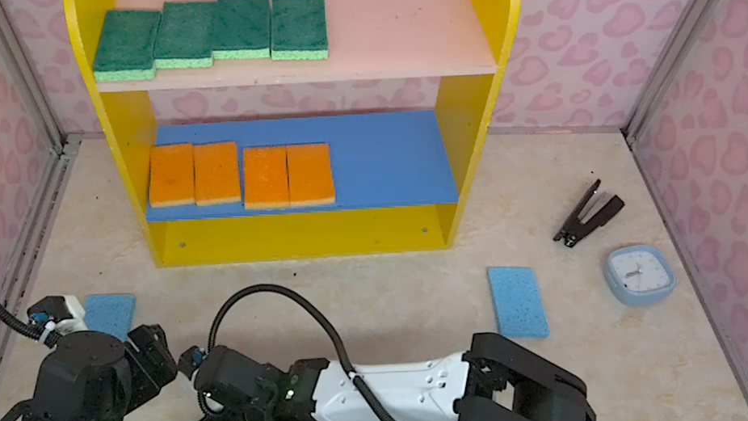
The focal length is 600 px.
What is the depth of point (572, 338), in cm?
95.5
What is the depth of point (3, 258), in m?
1.095
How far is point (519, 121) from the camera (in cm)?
125.8
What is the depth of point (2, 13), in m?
1.023
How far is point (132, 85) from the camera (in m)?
0.723
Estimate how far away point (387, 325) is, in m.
0.970
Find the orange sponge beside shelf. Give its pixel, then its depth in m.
(311, 178), 0.950 m
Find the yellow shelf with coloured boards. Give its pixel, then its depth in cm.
(356, 112), 121.8 cm
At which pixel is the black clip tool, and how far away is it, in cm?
(576, 228), 105.0 cm
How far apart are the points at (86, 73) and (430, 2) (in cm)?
45.5
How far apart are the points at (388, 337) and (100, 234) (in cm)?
54.0
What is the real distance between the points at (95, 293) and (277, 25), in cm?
54.9
